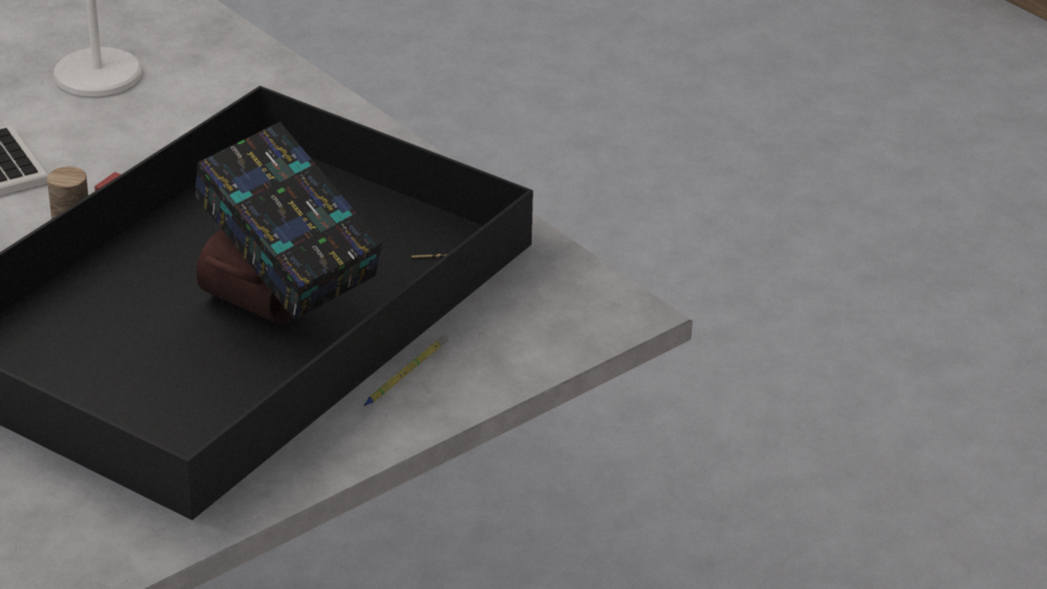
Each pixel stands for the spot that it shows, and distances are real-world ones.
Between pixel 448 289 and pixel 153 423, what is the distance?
1.205ft

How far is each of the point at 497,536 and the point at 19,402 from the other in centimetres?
104.1

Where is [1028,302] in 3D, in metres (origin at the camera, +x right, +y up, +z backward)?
(0.808, -0.013, -3.812)

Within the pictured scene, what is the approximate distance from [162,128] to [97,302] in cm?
37.8

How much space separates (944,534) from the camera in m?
3.345

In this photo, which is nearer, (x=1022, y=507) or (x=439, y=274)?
(x=439, y=274)

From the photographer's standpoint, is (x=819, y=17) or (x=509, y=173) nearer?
(x=509, y=173)

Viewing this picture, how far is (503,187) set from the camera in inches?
107.63

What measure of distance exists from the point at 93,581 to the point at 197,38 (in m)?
1.059

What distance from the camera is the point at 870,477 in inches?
135.60

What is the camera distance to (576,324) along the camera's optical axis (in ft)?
8.633

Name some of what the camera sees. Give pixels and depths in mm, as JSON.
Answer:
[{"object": "box", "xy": [287, 220], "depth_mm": 2531}]

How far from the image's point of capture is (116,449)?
236.5cm

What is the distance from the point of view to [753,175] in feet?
13.470

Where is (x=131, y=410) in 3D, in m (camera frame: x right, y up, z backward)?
(-0.409, -0.121, -2.484)

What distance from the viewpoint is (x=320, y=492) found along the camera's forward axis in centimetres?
238.8

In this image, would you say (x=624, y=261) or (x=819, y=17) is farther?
(x=819, y=17)

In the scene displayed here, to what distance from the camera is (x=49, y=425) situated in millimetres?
2412
